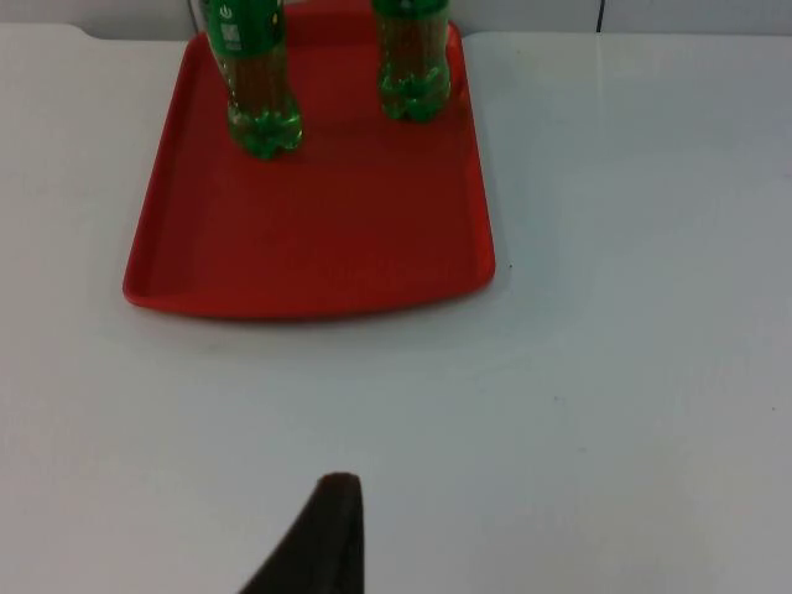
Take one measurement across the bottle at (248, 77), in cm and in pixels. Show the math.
Real span ≈ 4.6 cm
Edge pixels: (225, 81), (286, 71)
Apparent span = √((286 - 225)² + (81 - 71)²) = 62 px
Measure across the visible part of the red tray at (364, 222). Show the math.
Real span ≈ 25.7 cm
Edge pixels: (151, 178), (476, 142)
Apparent span = √((476 - 151)² + (178 - 142)²) = 327 px
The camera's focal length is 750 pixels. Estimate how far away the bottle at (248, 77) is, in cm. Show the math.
Depth = focal length × real span / apparent span = 750 × 4.6 / 62 = 55.6 cm
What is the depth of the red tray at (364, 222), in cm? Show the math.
Depth = focal length × real span / apparent span = 750 × 25.7 / 327 = 58.9 cm
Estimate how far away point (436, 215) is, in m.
0.561
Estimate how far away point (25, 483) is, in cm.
43.7
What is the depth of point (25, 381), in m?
0.484
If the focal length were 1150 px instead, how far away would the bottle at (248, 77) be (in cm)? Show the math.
Depth = focal length × real span / apparent span = 1150 × 4.6 / 62 = 85.3 cm
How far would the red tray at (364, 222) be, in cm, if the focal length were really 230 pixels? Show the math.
Depth = focal length × real span / apparent span = 230 × 25.7 / 327 = 18.1 cm
